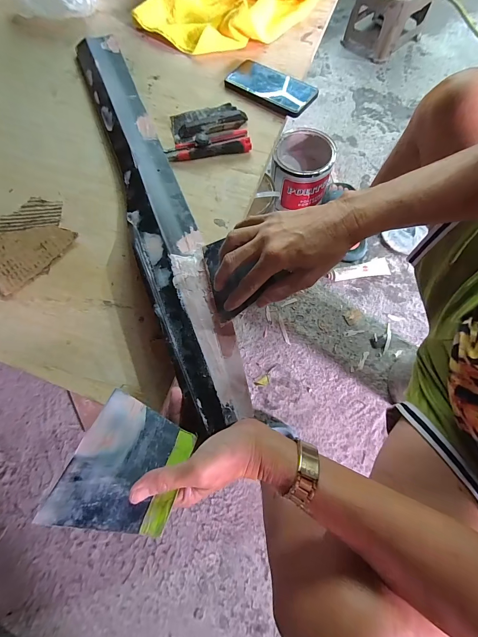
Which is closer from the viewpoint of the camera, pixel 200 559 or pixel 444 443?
pixel 444 443

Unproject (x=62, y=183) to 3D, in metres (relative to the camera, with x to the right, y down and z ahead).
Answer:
(-0.288, -0.222, 0.445)

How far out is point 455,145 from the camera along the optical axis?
0.40 metres

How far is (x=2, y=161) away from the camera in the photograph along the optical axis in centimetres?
46.5

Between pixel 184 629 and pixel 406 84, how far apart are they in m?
1.76

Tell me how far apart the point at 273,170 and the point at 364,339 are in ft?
1.67

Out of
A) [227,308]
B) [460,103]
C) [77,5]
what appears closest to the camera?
[227,308]

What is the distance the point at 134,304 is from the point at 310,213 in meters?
0.25

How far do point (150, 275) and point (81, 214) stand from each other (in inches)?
6.87

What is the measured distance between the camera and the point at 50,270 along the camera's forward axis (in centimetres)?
39.6

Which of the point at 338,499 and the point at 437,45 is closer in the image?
the point at 338,499

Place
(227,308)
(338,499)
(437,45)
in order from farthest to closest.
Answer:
1. (437,45)
2. (227,308)
3. (338,499)

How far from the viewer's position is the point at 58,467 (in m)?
0.71

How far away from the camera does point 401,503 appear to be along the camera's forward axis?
0.865ft

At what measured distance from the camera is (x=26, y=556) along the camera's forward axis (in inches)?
26.02

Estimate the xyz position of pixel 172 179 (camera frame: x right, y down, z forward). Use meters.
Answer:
(-0.105, -0.223, 0.437)

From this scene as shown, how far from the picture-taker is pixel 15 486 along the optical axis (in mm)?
711

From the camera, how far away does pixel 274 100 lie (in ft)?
1.57

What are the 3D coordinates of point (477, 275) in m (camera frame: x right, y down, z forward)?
(0.353, -0.067, 0.426)

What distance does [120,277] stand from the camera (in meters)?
0.39

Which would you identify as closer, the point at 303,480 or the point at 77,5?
the point at 303,480

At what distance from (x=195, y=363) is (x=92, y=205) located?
1.016ft

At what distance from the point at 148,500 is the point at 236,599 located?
57.0 cm
